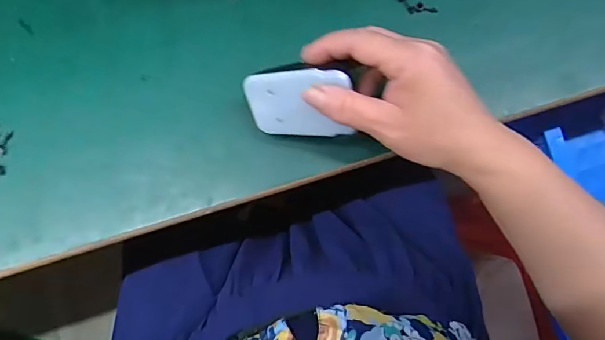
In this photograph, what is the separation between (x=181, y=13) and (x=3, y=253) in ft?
0.663

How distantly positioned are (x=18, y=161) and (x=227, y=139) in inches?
5.46

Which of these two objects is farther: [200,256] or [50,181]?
[200,256]

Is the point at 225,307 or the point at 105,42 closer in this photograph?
the point at 105,42

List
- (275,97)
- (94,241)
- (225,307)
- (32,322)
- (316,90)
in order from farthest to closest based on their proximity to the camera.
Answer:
1. (32,322)
2. (225,307)
3. (94,241)
4. (275,97)
5. (316,90)

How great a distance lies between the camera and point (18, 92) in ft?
1.117

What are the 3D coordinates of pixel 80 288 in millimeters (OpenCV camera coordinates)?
(-478, 258, 1048)

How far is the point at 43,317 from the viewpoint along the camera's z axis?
1.025m

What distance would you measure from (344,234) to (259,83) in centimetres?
23.6

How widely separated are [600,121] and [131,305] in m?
0.615

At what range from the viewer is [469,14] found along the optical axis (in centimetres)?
35.2

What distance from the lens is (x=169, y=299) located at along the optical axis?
474mm

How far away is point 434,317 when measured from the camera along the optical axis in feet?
1.348

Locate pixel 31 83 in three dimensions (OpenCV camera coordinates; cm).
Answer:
(-18.4, -5.9, 34.2)

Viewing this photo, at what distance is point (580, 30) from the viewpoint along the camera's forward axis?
1.159ft

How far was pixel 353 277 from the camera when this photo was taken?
0.436 meters

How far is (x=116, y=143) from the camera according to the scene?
13.38 inches

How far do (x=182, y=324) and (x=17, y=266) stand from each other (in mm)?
163

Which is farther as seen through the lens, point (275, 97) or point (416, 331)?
point (416, 331)

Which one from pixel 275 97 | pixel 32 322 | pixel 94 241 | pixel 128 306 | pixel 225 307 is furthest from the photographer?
pixel 32 322

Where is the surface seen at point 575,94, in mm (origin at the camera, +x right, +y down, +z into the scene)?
(212, -59, 348)

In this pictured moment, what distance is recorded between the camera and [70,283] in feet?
3.422

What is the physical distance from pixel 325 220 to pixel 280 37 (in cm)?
22.5
